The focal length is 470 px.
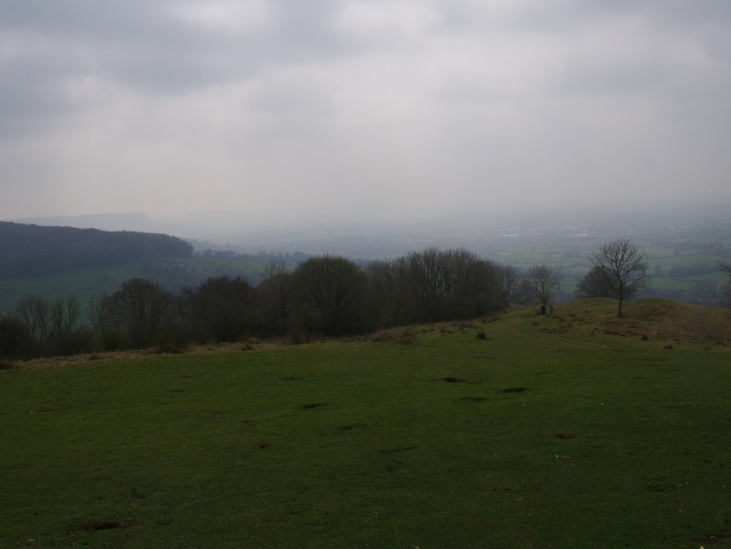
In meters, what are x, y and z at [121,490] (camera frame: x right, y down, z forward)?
(-4.73, 4.19, 9.01)

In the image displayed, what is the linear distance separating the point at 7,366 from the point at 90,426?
1319 cm

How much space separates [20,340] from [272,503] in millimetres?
35549

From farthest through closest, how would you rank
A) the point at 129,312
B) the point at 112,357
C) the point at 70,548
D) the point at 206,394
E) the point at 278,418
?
1. the point at 129,312
2. the point at 112,357
3. the point at 206,394
4. the point at 278,418
5. the point at 70,548

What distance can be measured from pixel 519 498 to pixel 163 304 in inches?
2545

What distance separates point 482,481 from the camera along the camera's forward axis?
889cm

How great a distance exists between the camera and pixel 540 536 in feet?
22.1

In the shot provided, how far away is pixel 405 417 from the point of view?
13.6 m

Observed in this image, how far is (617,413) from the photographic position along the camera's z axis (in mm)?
12973

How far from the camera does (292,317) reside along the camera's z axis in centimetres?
5071

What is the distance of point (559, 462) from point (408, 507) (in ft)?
12.3

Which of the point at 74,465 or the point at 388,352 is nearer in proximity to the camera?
the point at 74,465

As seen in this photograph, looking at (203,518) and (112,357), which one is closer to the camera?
(203,518)

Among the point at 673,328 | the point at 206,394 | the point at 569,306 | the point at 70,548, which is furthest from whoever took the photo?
the point at 569,306

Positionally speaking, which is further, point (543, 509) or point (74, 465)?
point (74, 465)

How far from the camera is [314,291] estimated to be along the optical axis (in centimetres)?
5424

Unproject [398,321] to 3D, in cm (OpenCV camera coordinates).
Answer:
(411, 599, 5884)

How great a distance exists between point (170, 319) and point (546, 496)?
188ft

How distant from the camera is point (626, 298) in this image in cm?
7210

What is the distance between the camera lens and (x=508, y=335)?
34226 millimetres

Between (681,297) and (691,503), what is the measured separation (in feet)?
272

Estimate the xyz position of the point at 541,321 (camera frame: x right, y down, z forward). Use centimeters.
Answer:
(1573, 417, 4157)

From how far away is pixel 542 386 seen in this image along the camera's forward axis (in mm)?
16957
